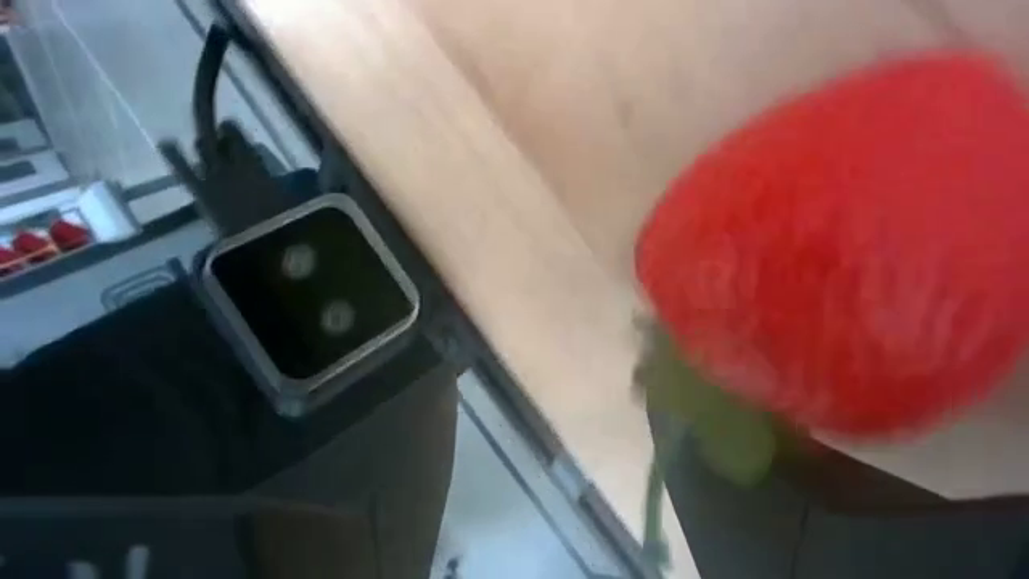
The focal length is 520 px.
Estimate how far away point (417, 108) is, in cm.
12.7
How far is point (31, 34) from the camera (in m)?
3.327
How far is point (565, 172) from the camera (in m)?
0.104
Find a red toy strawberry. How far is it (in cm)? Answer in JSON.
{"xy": [851, 264], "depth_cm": 5.3}
